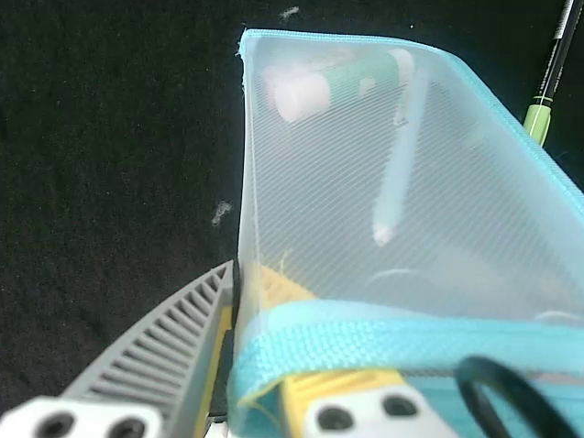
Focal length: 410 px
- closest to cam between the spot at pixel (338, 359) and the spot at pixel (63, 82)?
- The spot at pixel (338, 359).
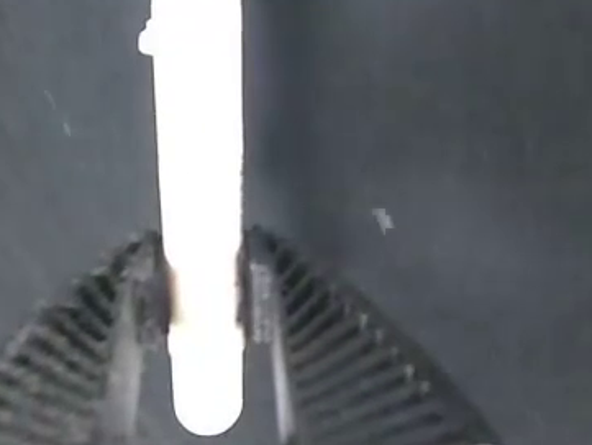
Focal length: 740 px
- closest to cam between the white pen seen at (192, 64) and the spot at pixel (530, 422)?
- The white pen seen at (192, 64).
